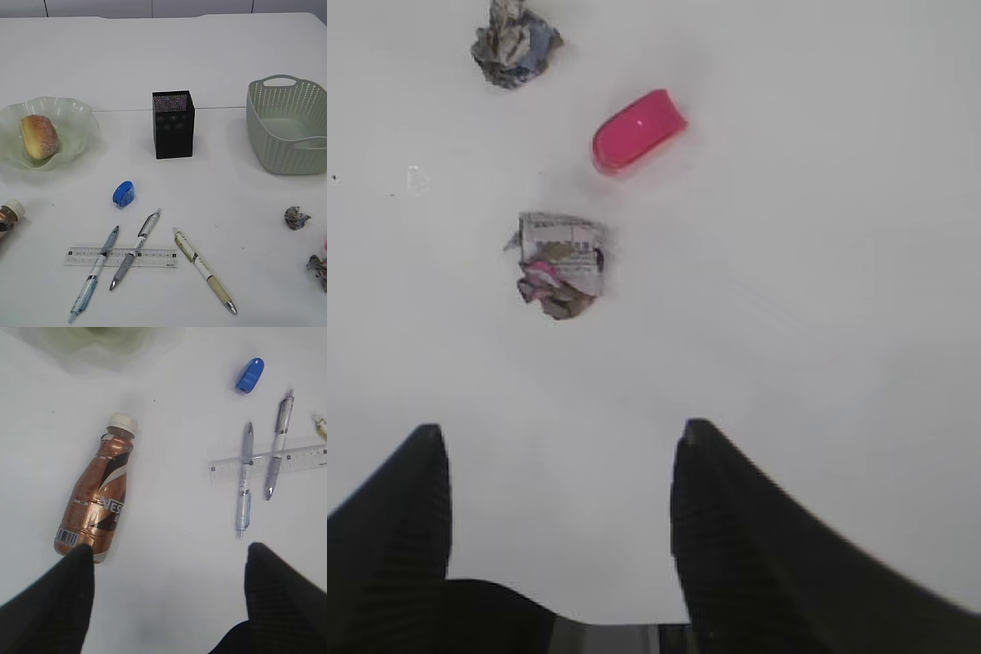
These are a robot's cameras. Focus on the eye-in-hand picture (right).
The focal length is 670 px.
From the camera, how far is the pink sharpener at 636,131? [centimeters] 25.6
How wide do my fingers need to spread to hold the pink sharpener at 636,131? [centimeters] 2.0
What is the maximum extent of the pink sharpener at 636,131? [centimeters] 3.9
